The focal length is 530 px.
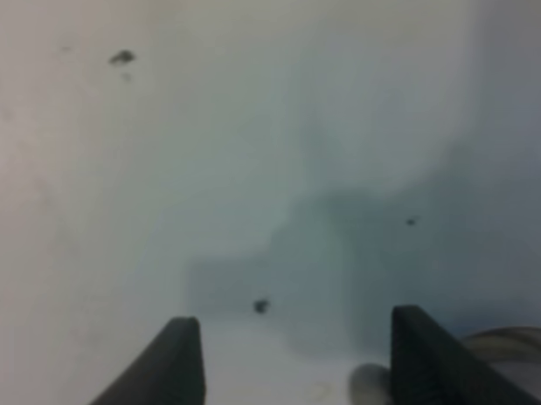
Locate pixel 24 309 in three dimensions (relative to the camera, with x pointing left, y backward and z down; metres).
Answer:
(0.078, -0.171, 0.034)

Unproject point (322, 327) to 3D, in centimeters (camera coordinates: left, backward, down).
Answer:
(-1.7, -17.8, 4.2)

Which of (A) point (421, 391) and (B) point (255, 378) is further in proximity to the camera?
(B) point (255, 378)

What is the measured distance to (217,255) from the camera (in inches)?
6.75

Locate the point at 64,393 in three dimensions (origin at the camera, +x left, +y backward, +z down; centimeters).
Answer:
(6.7, -17.6, 6.2)

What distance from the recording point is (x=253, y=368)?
178 mm

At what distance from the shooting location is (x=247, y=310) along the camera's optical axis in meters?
0.175

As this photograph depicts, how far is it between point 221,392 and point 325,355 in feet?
0.121

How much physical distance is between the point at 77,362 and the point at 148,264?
0.040m

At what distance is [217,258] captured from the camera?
0.563 feet

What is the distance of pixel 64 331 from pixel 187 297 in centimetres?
4.1

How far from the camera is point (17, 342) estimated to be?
0.172 meters

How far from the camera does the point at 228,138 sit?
16.7 cm

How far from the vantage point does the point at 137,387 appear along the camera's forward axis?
9.1cm

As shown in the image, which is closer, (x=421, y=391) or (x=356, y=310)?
(x=421, y=391)

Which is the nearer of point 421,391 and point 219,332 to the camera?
point 421,391

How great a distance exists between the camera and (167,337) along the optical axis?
0.111m

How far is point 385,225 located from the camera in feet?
0.572

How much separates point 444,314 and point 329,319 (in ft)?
0.129

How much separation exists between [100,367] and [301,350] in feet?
0.215

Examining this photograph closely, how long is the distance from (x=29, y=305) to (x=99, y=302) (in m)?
0.022
